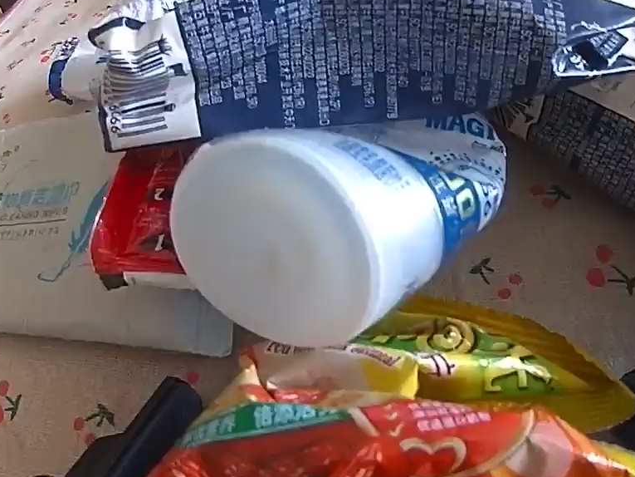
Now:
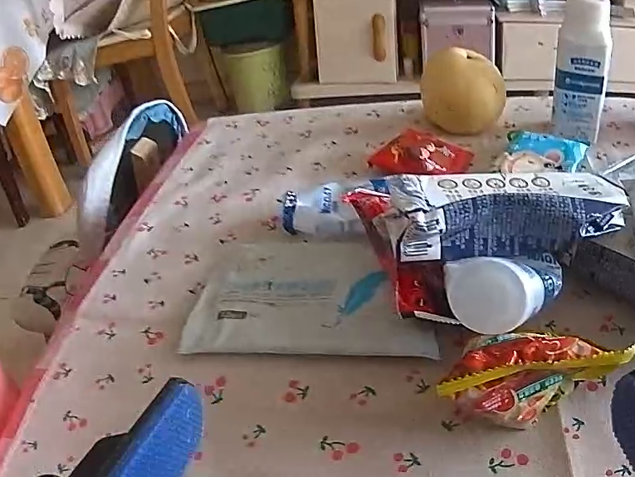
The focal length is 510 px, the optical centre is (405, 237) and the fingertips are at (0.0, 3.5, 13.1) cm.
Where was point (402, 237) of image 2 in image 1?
[102, 93]
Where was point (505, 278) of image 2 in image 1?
[311, 204]
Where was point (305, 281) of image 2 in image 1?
[42, 188]
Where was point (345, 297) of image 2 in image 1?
[83, 216]
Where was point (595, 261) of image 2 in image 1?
[582, 133]
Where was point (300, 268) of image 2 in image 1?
[44, 163]
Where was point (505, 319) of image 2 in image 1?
[316, 308]
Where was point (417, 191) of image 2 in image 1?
out of view
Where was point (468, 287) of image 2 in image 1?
[205, 220]
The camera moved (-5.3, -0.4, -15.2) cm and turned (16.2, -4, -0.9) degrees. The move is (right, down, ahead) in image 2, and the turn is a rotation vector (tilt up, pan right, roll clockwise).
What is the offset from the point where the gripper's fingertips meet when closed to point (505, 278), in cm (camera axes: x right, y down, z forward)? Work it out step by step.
Match in image 1: (311, 204)
Lens distortion: small
Corrected for the turn = (311, 204) rotated by (-16.2, 4, 0.9) degrees = (345, 348)
Parallax in x = 345 - 505 = -160 px
Pixels from centre = 345 - 405 = -60 px
Depth = (focal length * move right - pixels from centre * move ahead) / parallax = (510 * (-5.3) - (-60) * (-15.2)) / (-160) = (-2703 - 912) / (-160) = -3615 / (-160) = 22.6 cm
Right of the camera = (x - centre x) * depth / focal length = (505 - 405) * 22.6 / 510 = 4.4 cm
Down from the camera = (y - centre y) * depth / focal length = (278 - 237) * 22.6 / 510 = 1.8 cm
Offset = (right, down, depth) - fingertips = (4.4, 1.8, 22.6) - (0.0, 3.5, 13.1) = (4.4, -1.7, 9.5) cm
If I closed now, would that point be between the fingertips? no
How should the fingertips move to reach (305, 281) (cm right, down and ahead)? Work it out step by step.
Match in image 1: (42, 188)
Lens distortion: too large to triangulate
Estimated depth ≈ 29.8 cm
Right of the camera ≈ -6.0 cm
Down from the camera ≈ 2.6 cm
Offset = (right, down, depth) - fingertips = (-6.0, 2.6, 29.8) - (0.0, 3.5, 13.1) = (-6.0, -0.9, 16.7) cm
If I closed now, would that point be between the fingertips? no
